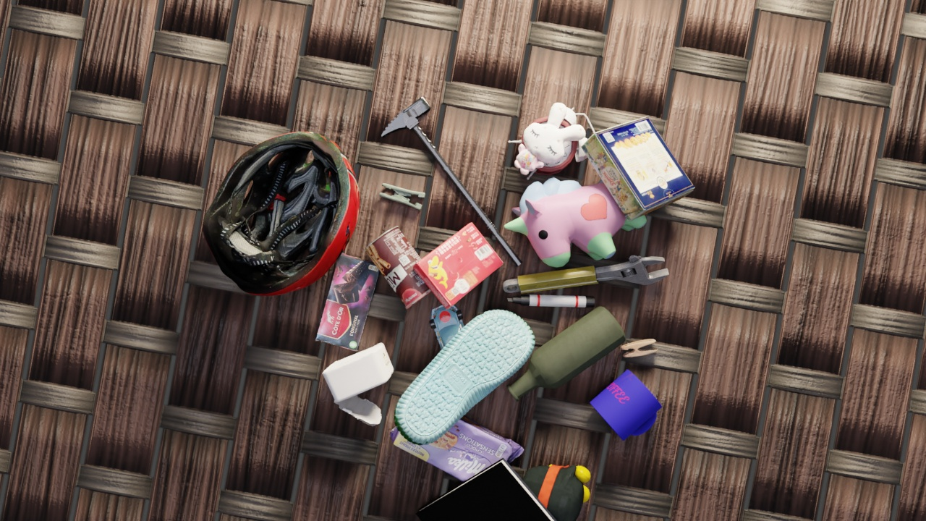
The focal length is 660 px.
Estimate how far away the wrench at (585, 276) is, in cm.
110.0
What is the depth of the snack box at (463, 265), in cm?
108.3
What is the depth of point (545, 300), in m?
1.11
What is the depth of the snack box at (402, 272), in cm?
109.1
